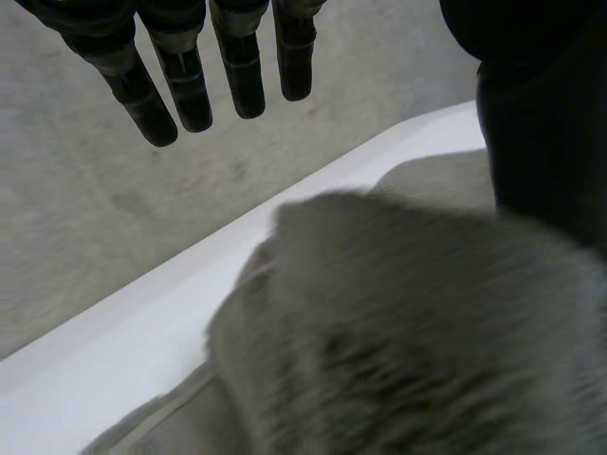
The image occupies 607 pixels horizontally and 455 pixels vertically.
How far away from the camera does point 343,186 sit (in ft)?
1.868

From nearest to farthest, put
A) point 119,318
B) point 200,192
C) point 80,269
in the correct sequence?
point 119,318, point 80,269, point 200,192

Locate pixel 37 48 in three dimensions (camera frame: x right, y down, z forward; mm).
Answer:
(-343, -234, 474)

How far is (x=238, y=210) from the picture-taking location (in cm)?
63.7

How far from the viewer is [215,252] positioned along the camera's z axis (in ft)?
1.642

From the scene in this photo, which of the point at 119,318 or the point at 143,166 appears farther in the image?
the point at 143,166

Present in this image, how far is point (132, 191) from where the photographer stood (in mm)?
541

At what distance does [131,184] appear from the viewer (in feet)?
1.771

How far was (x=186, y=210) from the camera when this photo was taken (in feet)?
1.925

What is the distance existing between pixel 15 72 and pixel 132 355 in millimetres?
397

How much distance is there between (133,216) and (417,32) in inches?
31.29

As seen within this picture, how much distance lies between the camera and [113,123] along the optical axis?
525 mm

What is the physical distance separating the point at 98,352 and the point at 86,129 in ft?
1.026

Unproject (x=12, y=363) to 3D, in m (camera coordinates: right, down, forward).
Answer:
(-0.337, 0.154, 0.427)

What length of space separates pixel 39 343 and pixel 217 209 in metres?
0.300

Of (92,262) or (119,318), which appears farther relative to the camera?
(92,262)

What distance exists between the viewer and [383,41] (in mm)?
841

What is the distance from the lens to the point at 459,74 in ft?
3.308

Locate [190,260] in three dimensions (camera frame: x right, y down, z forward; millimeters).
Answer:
(-158, 41, 516)

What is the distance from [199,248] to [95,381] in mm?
266

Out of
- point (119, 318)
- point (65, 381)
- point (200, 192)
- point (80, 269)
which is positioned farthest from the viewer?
point (200, 192)

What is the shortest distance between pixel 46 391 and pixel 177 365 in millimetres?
144

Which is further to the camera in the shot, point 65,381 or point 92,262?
point 92,262
